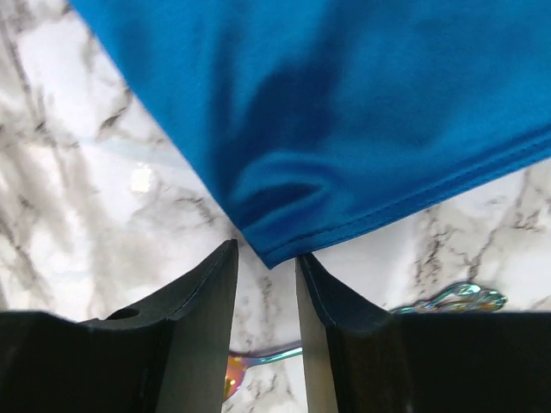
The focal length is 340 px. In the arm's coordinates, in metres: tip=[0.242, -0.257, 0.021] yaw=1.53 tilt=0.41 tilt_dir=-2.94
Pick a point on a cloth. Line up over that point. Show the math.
Cloth: at (328, 118)
Spot straight below the gripper: (263, 251)
Error right in the picture: about 0.025 m
Error up in the picture: about 0.059 m
Picture right, in the arm's axes = (cos(yaw), sin(yaw)) = (cos(1.53), sin(1.53)) = (0.041, 0.999)
Picture up, in the arm's axes = (-sin(yaw), cos(yaw)) = (-0.999, 0.041)
Move = error right * picture right + error up * picture up = 0.025 * (0.041, 0.999) + 0.059 * (-0.999, 0.041) = (-0.058, 0.027) m
New position = tip + move = (0.242, -0.257) + (-0.058, 0.027) = (0.184, -0.230) m
Length of the move = sqrt((-0.058)^2 + 0.027^2) = 0.064 m
Lined up before the move (within 0.02 m)? 0.064 >= 0.02, so no
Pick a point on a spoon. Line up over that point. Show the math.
Spoon: at (463, 296)
Spot straight below the gripper: (263, 251)
Error right in the picture: about 0.094 m
Error up in the picture: about -0.024 m
Picture right, in the arm's axes = (cos(yaw), sin(yaw)) = (cos(1.53), sin(1.53)) = (0.041, 0.999)
Picture up, in the arm's axes = (-sin(yaw), cos(yaw)) = (-0.999, 0.041)
Move = error right * picture right + error up * picture up = 0.094 * (0.041, 0.999) + (-0.024) * (-0.999, 0.041) = (0.028, 0.093) m
New position = tip + move = (0.242, -0.257) + (0.028, 0.093) = (0.270, -0.164) m
Length of the move = sqrt(0.028^2 + 0.093^2) = 0.097 m
Lined up before the move (within 0.02 m)? 0.097 >= 0.02, so no
